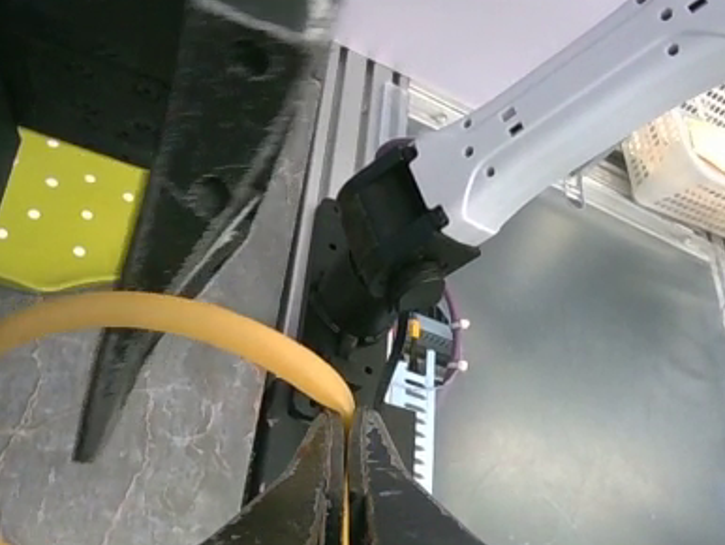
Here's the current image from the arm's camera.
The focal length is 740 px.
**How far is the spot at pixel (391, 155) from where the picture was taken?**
I'd estimate 18.2 in.

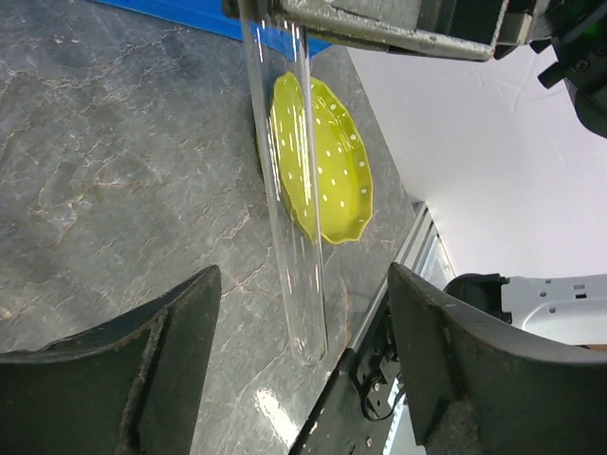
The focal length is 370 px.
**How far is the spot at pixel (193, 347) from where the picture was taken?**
I'd estimate 4.6 in.

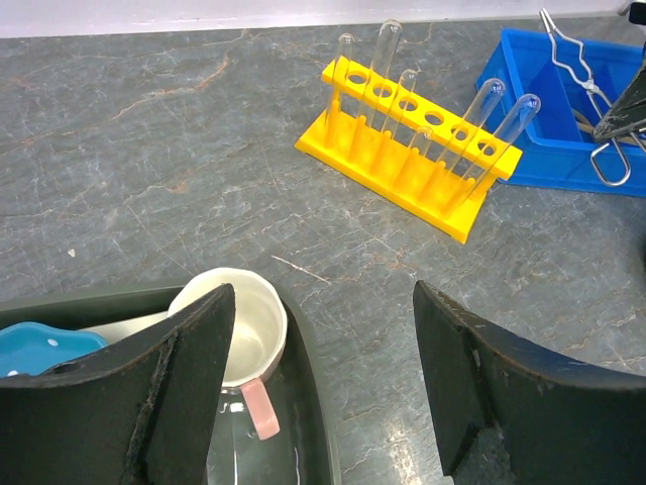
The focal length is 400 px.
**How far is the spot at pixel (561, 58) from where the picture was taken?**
I'd estimate 21.7 in.

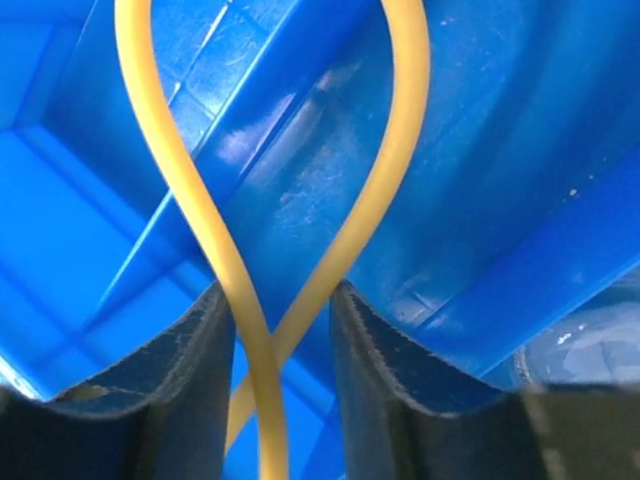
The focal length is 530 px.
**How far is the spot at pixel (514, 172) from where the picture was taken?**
I'd estimate 6.2 in.

